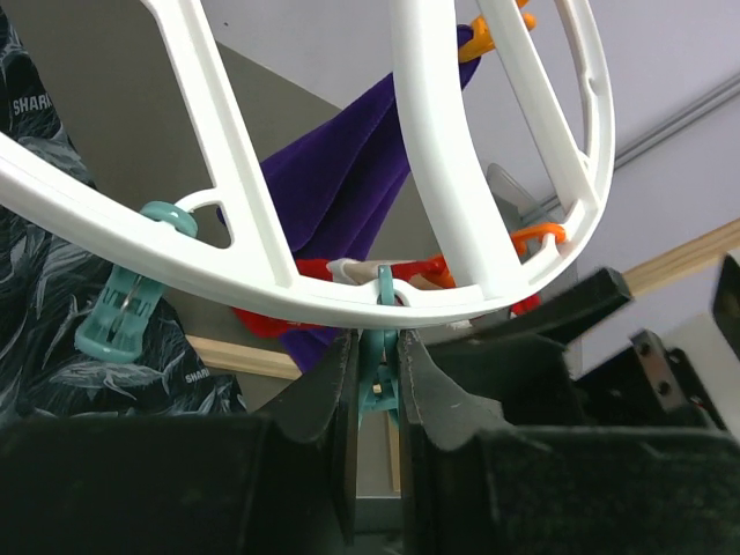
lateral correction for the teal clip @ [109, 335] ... left
